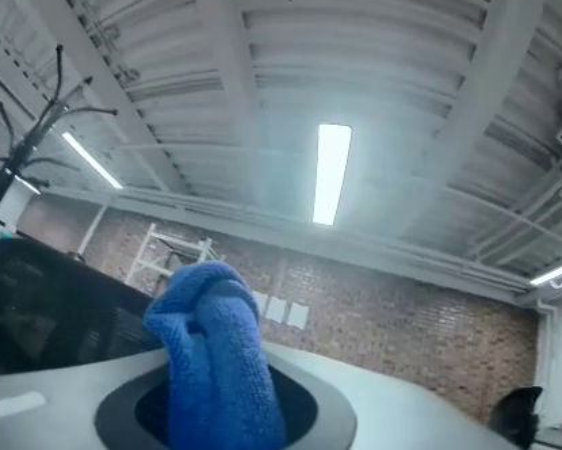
Looking at this photo, what's the depth of point (206, 190), in m? Roughly is fine. Just the number.
Answer:
3.2
Along the viewing direction, how far away is point (249, 190), in m? Roughly is fine. Just the number.
Answer:
2.9
Check whether the distance from the camera to point (268, 332) exceeds 1 metre. Reply YES or NO.
Answer:
YES.
Camera distance of point (83, 130), in m? Roughly is fine. Just the number.
Answer:
2.2
